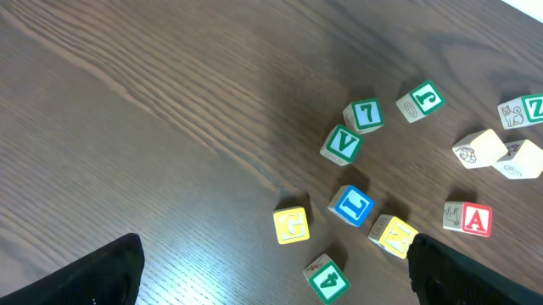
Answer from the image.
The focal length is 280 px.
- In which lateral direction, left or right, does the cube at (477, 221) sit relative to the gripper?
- Right, as far as I can tell.
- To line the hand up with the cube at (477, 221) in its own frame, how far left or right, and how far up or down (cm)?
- The gripper should go 20.1 centimeters right and 10.7 centimeters down.
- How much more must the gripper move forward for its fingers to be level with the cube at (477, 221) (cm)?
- That'd be 14.1 centimeters.
